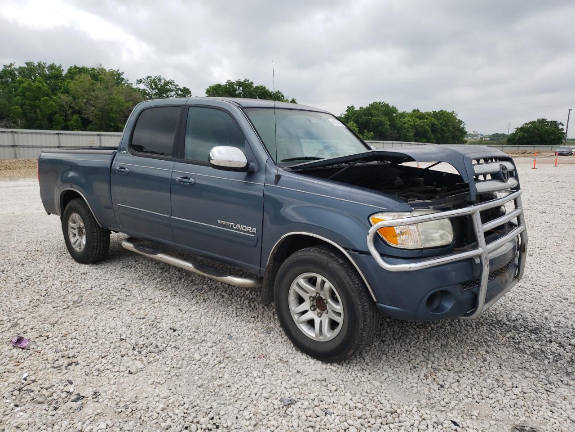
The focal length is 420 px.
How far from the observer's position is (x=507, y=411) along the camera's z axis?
8.62 ft

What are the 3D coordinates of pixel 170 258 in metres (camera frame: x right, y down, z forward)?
(-1.15, 0.41, 4.17)

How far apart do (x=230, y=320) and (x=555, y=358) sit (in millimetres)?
2629

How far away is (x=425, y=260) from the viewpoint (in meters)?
2.72

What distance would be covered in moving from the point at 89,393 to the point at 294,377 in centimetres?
136

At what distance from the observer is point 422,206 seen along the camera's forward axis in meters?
2.93

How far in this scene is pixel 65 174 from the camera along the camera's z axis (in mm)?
5293

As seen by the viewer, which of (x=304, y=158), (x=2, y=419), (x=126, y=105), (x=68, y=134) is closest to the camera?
(x=2, y=419)

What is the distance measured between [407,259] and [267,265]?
116cm

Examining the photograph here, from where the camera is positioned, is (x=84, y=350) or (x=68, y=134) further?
(x=68, y=134)

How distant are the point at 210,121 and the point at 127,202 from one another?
1.37 metres

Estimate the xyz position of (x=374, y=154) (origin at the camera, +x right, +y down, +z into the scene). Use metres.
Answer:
(0.62, -0.44, 3.03)

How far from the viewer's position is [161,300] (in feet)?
14.0

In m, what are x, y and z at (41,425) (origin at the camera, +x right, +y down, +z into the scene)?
(-1.44, 1.22, 2.49)

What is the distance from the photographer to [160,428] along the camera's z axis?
97.9 inches

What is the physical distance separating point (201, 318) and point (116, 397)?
1201mm

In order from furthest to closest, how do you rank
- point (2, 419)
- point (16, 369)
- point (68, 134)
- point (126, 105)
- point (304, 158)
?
point (126, 105), point (68, 134), point (304, 158), point (16, 369), point (2, 419)

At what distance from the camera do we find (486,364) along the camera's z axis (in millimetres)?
3150

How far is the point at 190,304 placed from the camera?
4168 mm

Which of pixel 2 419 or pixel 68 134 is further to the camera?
pixel 68 134

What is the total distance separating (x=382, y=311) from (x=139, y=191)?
2800mm

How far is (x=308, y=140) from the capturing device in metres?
3.99

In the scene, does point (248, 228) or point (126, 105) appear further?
point (126, 105)
